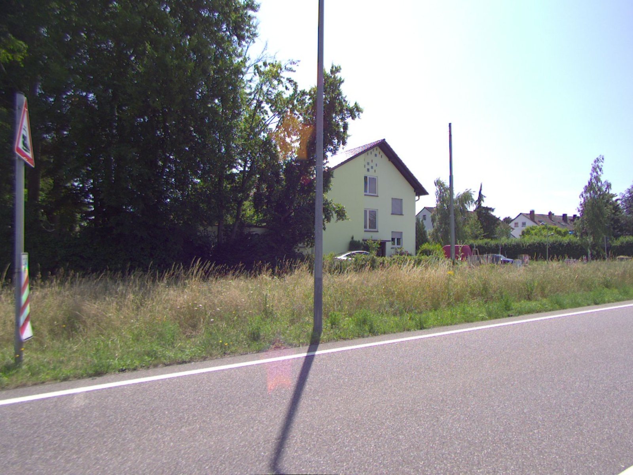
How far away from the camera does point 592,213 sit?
1766 inches

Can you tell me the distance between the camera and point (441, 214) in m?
58.5

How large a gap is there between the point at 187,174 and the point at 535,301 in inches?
434

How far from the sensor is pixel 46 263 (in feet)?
49.6

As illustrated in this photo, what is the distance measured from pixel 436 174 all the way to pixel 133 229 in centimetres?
5296

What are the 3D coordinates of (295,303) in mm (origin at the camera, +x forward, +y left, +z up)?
(7586, 416, -1232)

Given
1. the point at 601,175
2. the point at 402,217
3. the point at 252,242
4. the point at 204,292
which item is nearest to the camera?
the point at 204,292

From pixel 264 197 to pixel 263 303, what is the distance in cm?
1523

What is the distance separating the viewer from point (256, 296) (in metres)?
7.61

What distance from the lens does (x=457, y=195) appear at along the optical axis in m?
57.9

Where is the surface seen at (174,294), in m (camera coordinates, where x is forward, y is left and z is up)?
(6.72, 2.50, -0.96)

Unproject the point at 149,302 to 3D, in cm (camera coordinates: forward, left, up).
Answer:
(651, 285, -106)

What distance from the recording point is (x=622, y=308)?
372 inches

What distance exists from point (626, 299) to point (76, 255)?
18788mm

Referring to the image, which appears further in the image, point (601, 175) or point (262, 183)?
point (601, 175)

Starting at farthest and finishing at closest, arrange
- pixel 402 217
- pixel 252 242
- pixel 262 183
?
pixel 402 217 → pixel 262 183 → pixel 252 242

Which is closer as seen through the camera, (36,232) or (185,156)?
(185,156)

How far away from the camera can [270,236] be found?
20.8m

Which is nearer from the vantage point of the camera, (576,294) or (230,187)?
(576,294)

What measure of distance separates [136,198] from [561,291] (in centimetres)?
1366

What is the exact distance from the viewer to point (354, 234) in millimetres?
29911

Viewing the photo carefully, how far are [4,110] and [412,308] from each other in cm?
798

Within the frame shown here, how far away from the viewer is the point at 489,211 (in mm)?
66461
